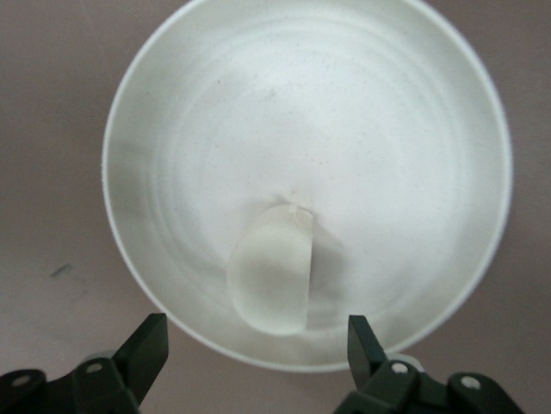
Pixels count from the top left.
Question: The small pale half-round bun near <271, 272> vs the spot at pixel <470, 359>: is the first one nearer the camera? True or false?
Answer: true

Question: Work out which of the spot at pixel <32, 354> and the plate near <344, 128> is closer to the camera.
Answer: the plate near <344, 128>

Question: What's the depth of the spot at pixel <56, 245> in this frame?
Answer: 213 millimeters

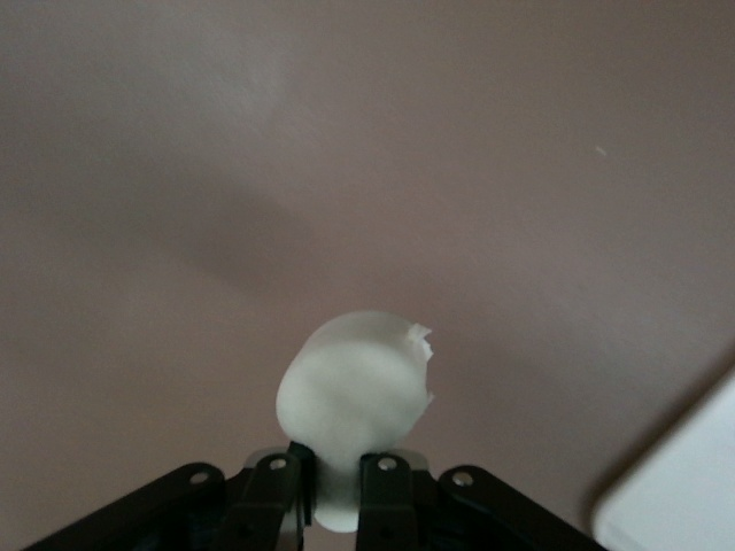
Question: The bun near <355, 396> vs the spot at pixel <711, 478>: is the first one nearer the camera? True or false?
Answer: true

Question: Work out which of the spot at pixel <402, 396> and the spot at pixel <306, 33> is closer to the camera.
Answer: the spot at pixel <402, 396>

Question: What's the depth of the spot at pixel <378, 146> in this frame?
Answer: 286 millimeters

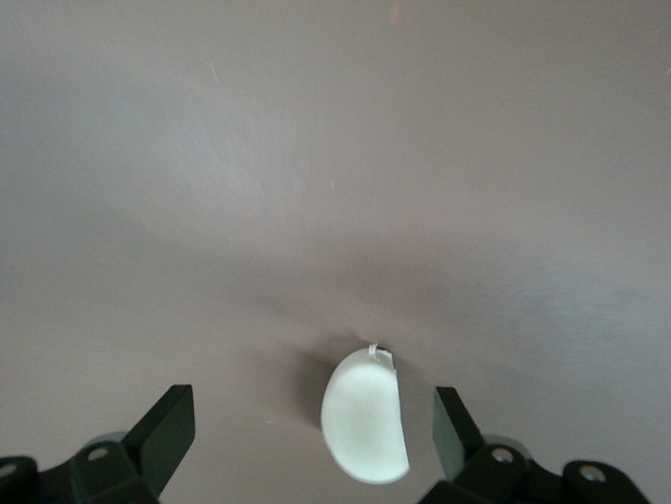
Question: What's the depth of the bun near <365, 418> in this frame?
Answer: 209 millimeters

